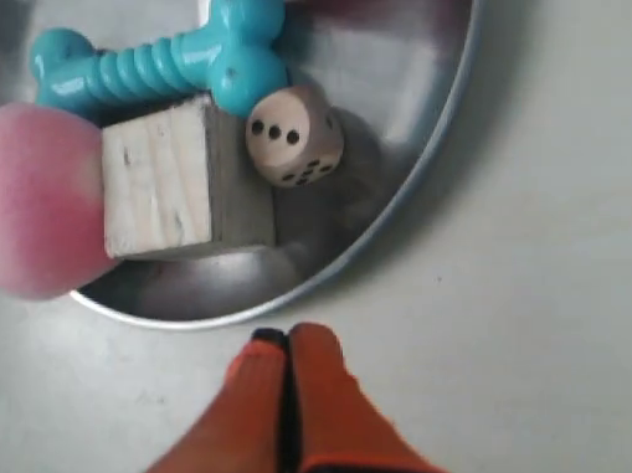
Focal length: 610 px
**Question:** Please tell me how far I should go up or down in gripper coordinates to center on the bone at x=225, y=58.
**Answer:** 4cm up

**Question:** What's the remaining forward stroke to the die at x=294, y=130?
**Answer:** roughly 12cm

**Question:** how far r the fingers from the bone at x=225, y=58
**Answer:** roughly 16cm

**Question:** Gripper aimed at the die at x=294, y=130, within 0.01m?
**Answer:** no

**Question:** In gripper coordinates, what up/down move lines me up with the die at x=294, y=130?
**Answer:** 2cm up

